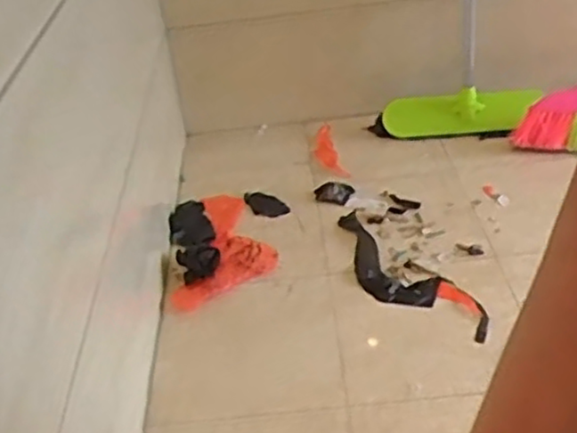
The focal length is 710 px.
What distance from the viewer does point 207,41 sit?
4.695 ft

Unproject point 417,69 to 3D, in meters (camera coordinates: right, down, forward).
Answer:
(0.308, -0.351, 1.707)

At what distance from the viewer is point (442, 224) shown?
1.344 metres

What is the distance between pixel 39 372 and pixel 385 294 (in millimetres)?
666

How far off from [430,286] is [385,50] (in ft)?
2.247

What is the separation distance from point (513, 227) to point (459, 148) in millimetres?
318

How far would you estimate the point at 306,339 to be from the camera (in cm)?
111.8

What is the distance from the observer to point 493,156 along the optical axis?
1.494 metres

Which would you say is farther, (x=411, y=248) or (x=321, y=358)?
(x=411, y=248)

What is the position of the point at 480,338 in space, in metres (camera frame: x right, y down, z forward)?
(0.297, 0.188, 1.103)

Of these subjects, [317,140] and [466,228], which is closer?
[466,228]

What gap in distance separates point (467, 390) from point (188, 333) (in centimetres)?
42.6

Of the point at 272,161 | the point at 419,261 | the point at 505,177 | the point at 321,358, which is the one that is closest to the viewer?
the point at 321,358

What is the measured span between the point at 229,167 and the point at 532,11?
2.499 feet

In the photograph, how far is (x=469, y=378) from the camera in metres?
1.036

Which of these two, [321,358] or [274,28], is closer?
[321,358]

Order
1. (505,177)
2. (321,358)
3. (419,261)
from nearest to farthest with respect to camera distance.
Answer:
1. (321,358)
2. (419,261)
3. (505,177)

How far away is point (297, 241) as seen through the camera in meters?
1.309

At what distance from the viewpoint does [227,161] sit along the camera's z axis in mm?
1538

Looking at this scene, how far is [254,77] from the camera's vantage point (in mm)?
1560

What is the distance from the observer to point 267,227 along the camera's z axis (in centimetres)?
134.3

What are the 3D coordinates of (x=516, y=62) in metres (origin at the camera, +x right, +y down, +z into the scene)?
(0.532, -0.359, 1.668)

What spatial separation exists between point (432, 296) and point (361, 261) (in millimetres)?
145
